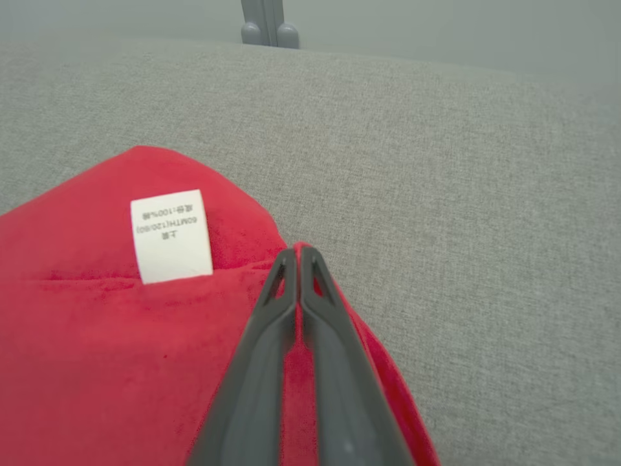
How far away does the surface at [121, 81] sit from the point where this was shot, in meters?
0.270

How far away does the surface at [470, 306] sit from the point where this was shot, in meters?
0.165

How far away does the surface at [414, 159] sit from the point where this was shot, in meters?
0.215

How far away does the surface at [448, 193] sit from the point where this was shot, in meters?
0.200

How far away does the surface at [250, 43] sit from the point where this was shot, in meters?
0.600

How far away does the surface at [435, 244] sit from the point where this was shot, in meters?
0.182

